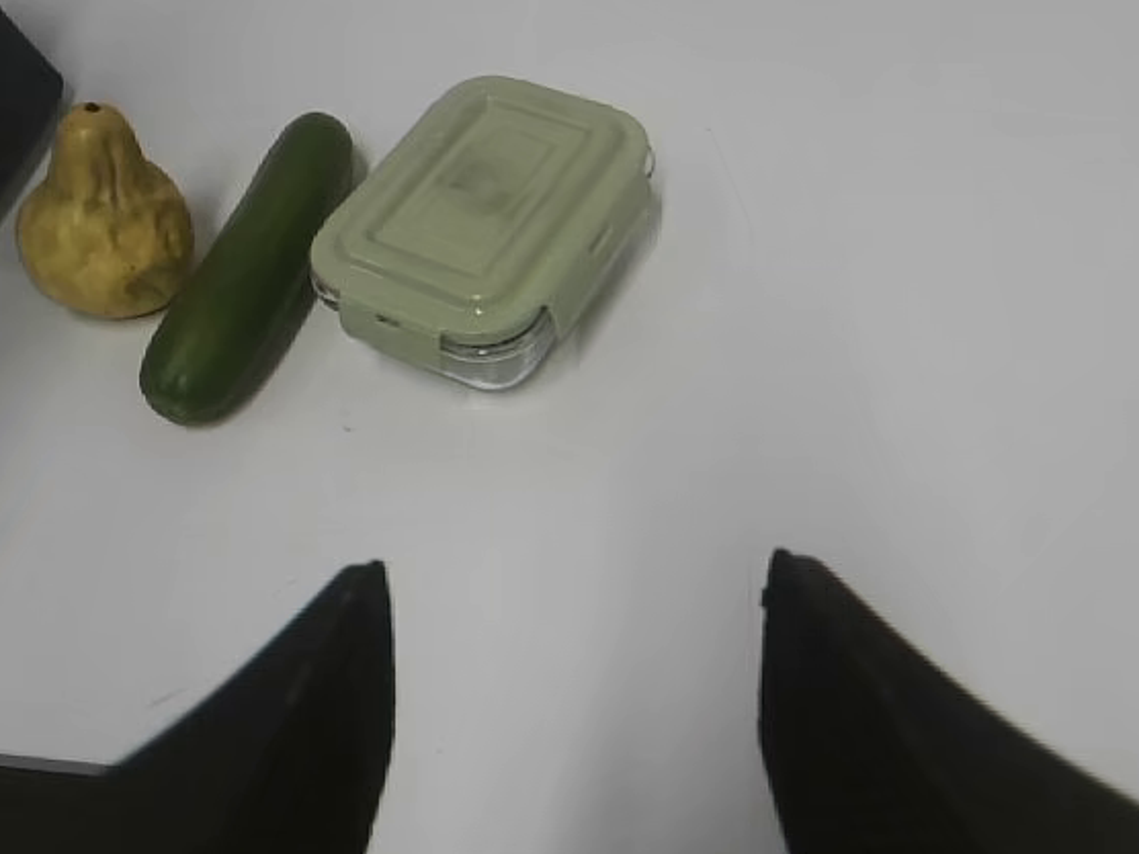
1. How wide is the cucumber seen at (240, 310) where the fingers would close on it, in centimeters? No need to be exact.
I'd estimate 5 centimeters.
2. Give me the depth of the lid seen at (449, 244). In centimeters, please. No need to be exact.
Around 39 centimeters.
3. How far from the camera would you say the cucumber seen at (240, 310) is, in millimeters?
Looks like 411 millimeters.
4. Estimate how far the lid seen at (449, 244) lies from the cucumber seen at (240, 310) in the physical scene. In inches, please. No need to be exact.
The distance is about 4 inches.
